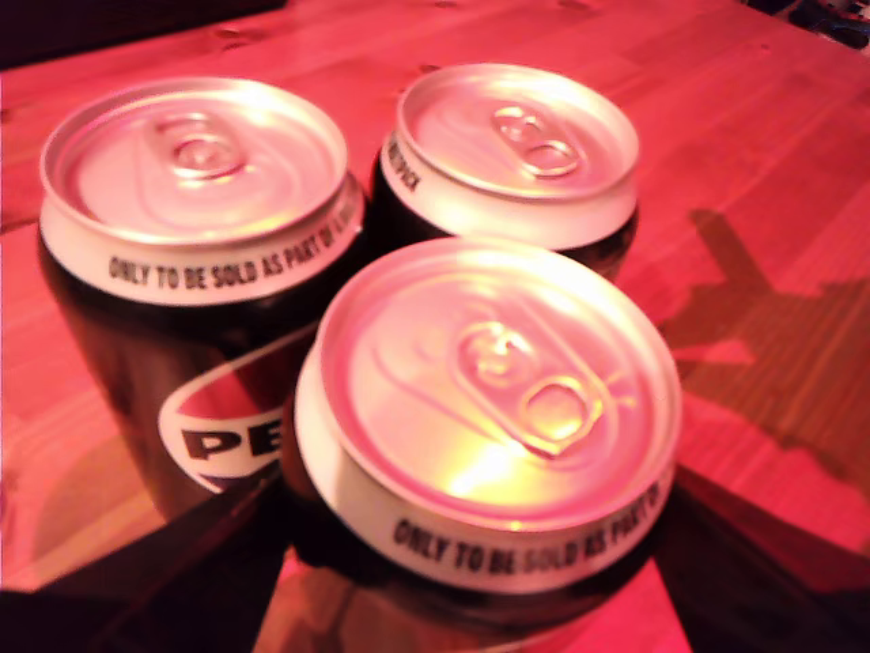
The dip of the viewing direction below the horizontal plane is 47°.
